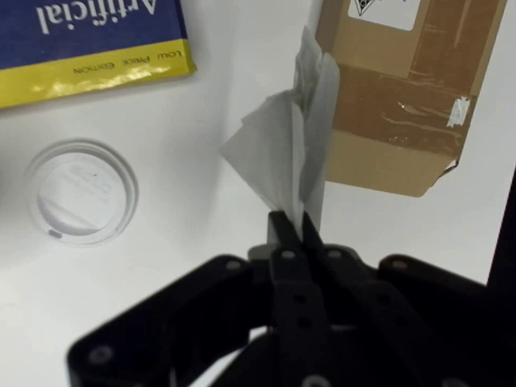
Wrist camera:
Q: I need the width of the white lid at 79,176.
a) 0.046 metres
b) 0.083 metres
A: b
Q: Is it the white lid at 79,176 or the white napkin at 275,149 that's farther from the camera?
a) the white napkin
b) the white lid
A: b
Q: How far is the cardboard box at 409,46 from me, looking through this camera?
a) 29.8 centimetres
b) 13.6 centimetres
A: a
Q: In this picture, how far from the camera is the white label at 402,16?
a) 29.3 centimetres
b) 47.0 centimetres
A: a
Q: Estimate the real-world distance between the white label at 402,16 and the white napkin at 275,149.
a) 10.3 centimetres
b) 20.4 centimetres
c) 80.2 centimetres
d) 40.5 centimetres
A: b
